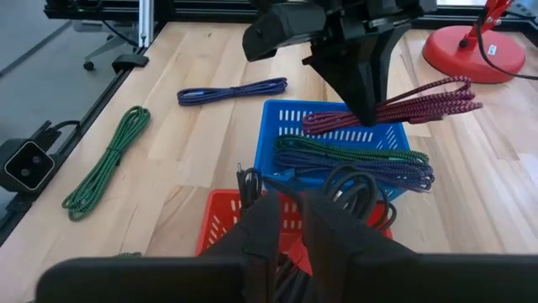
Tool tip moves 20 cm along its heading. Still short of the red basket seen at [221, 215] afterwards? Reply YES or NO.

NO

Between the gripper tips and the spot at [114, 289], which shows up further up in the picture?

the gripper tips

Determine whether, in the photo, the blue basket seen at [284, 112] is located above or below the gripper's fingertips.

above

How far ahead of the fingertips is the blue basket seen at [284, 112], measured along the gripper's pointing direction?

9.1 in

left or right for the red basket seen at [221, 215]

left

